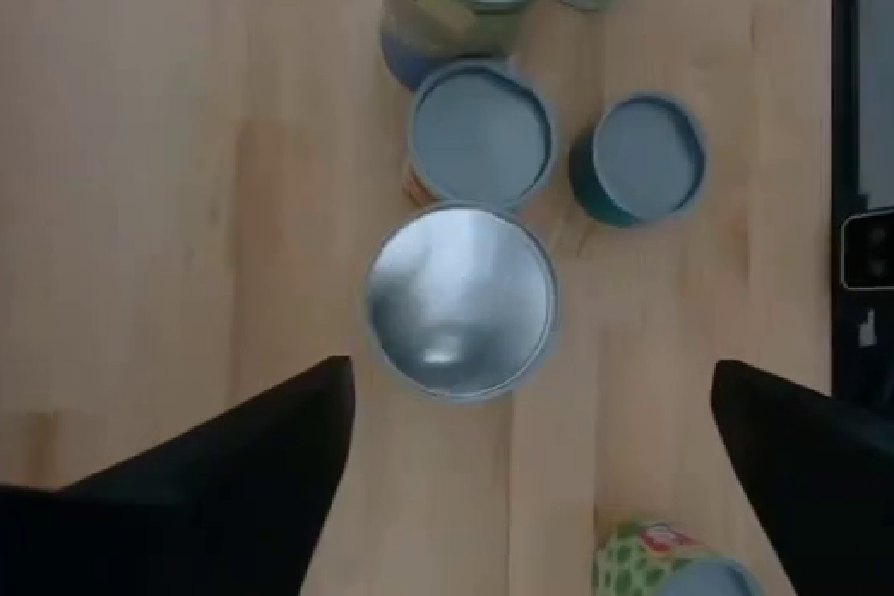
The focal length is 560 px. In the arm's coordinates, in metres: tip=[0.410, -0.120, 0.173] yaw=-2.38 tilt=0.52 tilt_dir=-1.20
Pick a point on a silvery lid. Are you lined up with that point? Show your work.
Silvery lid: at (463, 302)
Going straight down, the gripper lands at: (473, 380)
Offset right in the picture ≈ -0.005 m
Offset up in the picture ≈ 0.027 m
Picture right, in the arm's axes = (cos(yaw), sin(yaw)) = (cos(-2.38), sin(-2.38)) = (-0.724, -0.690)
Picture up, in the arm's axes = (-sin(yaw), cos(yaw)) = (0.690, -0.724)
Move = offset right × picture right + offset up × picture up = -0.005 × (-0.724, -0.690) + 0.027 × (0.690, -0.724) = (0.022, -0.016) m
Target = tip + move = (0.410, -0.120) + (0.022, -0.016) = (0.432, -0.136) m
Length of the move = √(0.022² + (-0.016)²) = 0.027 m
Lined up (within 0.02 m)? 0.027 ≥ 0.02, so no
